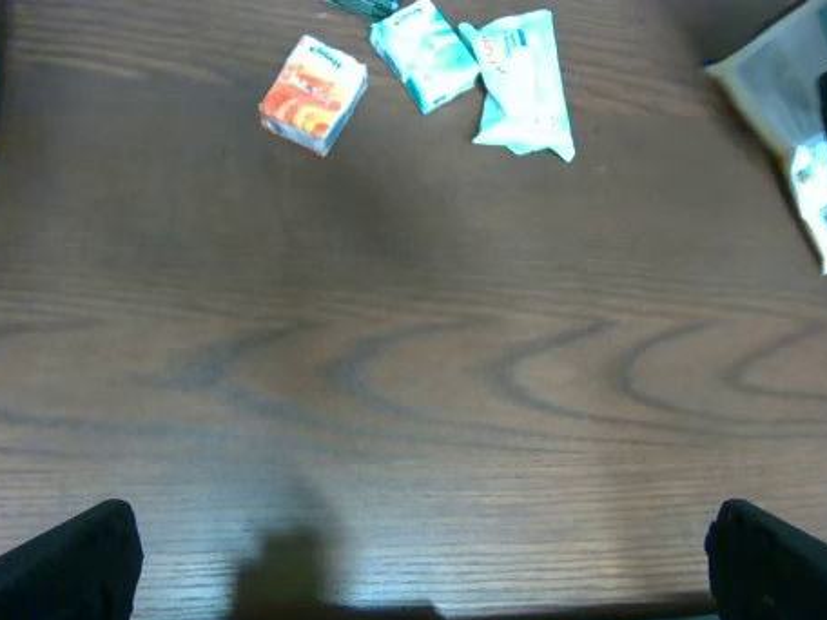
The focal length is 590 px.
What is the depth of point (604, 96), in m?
0.495
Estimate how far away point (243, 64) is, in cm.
44.2
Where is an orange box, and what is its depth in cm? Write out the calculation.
Location: (323, 80)
Opposite edges: (287, 139), (340, 51)
Apparent span = √((340 - 287)² + (139 - 51)²) = 103 px
True span ≈ 7.6 cm
Depth = focal length · true span / apparent span = 590 · 7.6 / 103 = 43.5 cm
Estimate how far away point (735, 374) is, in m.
0.463
